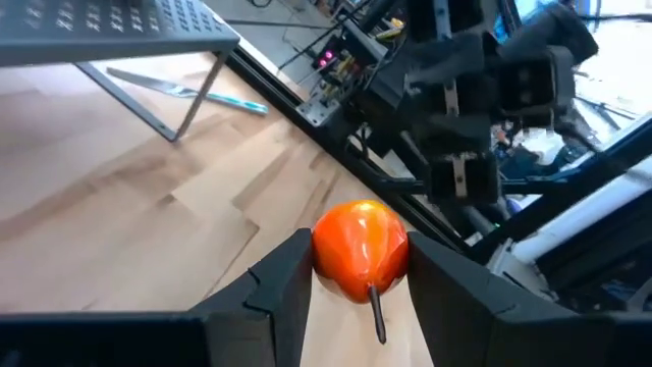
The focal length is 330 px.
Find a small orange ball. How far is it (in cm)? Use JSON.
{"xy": [359, 248], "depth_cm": 8.8}
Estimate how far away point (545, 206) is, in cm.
56.0
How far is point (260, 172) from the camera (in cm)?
42.4
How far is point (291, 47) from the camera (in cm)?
388.7
